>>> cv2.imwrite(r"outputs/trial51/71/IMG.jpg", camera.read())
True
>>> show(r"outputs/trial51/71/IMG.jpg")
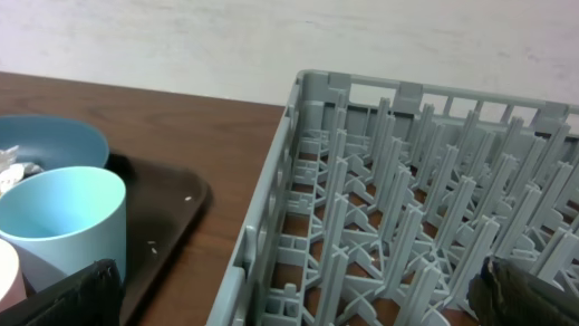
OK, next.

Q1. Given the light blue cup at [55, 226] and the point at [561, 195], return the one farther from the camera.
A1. point at [561, 195]

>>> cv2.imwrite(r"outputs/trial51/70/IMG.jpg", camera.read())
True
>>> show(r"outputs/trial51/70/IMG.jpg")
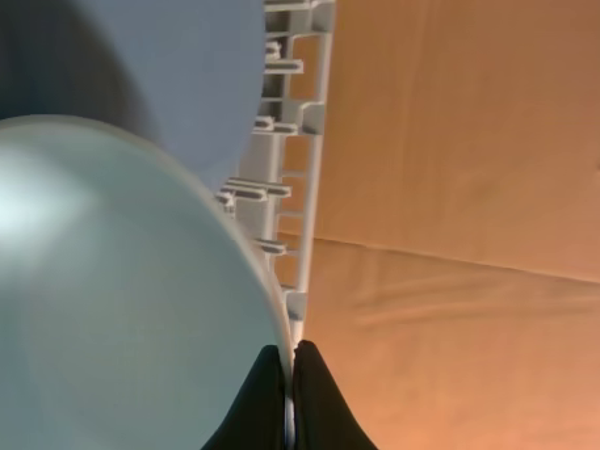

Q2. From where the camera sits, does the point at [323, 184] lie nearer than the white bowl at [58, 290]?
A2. No.

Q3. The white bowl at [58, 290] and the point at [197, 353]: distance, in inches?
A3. 2.0

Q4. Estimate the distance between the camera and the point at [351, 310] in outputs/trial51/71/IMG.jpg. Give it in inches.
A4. 10.5

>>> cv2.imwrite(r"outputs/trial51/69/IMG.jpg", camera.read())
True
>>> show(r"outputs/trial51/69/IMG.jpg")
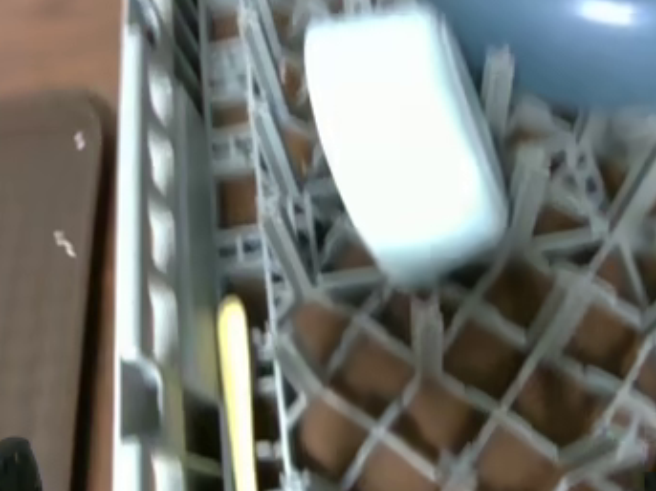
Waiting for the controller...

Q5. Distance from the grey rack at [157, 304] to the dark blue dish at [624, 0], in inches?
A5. 8.9

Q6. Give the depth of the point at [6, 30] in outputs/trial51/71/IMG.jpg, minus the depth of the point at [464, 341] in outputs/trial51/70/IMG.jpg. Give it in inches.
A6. 3.9

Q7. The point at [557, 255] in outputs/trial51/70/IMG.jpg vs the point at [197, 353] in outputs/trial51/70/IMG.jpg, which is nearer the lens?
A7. point at [197, 353] in outputs/trial51/70/IMG.jpg

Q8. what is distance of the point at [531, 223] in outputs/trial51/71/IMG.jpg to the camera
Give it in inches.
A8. 14.6

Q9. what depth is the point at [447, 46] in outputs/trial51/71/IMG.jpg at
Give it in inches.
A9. 21.7

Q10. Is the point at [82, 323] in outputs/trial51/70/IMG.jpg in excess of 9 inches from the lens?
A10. No.

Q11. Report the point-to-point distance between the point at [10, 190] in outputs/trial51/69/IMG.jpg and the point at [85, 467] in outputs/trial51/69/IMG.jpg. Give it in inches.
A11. 7.2

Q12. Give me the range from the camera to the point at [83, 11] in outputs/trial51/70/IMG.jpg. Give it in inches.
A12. 5.3

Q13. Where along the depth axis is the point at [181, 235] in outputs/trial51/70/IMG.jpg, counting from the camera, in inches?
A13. 4.9

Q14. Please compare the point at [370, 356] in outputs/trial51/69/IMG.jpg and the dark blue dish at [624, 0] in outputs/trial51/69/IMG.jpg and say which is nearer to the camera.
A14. dark blue dish at [624, 0] in outputs/trial51/69/IMG.jpg

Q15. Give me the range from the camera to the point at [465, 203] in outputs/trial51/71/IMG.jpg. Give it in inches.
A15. 11.9

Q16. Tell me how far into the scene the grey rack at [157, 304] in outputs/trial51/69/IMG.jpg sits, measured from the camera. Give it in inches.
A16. 9.8

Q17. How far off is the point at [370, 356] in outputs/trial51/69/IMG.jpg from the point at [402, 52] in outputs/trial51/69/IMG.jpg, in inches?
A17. 5.8

